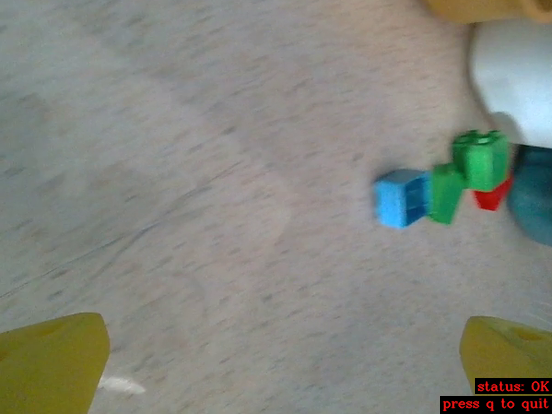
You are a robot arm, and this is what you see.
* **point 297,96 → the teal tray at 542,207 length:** 298 millimetres
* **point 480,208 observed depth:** 346 millimetres
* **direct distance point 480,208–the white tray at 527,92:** 128 millimetres
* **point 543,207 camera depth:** 344 millimetres
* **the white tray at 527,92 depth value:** 251 millimetres
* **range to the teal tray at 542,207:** 345 millimetres
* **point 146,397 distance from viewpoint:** 173 millimetres
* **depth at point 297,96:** 193 millimetres
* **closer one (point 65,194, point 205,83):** point 65,194
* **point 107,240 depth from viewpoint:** 149 millimetres
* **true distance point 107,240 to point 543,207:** 384 millimetres
